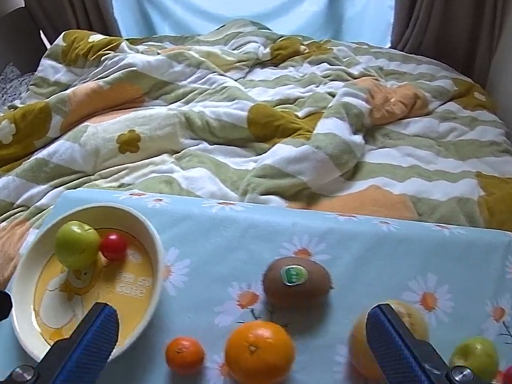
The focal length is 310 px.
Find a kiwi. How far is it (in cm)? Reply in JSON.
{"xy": [294, 281], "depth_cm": 27.6}
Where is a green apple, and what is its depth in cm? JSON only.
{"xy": [75, 239], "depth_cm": 30.6}
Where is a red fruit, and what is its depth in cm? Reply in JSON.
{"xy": [112, 244], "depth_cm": 32.5}
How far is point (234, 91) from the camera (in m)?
0.774
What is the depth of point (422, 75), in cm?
84.8
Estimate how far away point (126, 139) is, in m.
0.727
